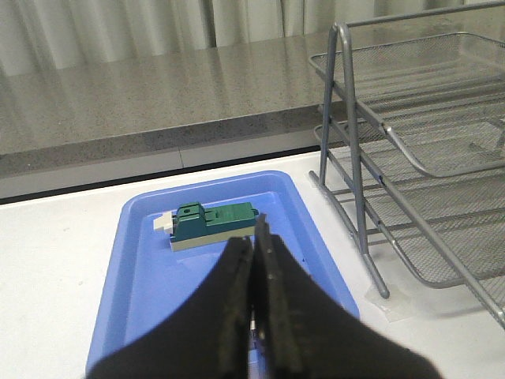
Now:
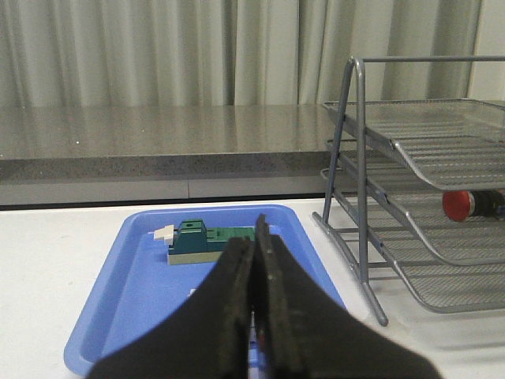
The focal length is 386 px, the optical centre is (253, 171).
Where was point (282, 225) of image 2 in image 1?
[279, 191]
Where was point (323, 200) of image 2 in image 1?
[319, 156]
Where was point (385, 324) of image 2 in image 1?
[386, 297]
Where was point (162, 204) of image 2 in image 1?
[157, 177]
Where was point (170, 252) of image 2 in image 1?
[171, 240]
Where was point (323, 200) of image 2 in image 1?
[318, 155]
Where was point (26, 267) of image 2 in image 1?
[35, 269]
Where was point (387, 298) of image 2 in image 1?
[387, 265]
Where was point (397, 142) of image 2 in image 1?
[389, 125]
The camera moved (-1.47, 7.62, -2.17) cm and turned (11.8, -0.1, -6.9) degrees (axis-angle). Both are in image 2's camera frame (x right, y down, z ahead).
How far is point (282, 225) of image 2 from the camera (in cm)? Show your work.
Match in image 1: (279, 191)
Lens distortion: small
Without the rotation = (279, 191) rotated by (-11.8, 0.1, 6.9) degrees = (273, 276)
Disparity in y = 276 − 225 = 51 px
Pixels from centre = 276 − 171 = 105 px
Depth = (focal length × move down − pixels from centre × move ahead) ÷ disparity = (386 × 7.62 − 105 × (-2.17)) ÷ 51 = (2941.32 − (-227.85)) ÷ 51 = 3169.17 ÷ 51 = 62.1 cm
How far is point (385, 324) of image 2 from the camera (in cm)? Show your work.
Match in image 1: (386, 297)
Lens distortion: small
Without the rotation = (386, 297) rotated by (-11.8, 0.1, 6.9) degrees = (377, 410)
Disparity in y = 410 − 324 = 86 px
Pixels from centre = 410 − 171 = 239 px
Depth = (focal length × move down − pixels from centre × move ahead) ÷ disparity = (386 × 7.62 − 239 × (-2.17)) ÷ 86 = (2941.32 − (-518.63)) ÷ 86 = 3459.95 ÷ 86 = 40.2 cm
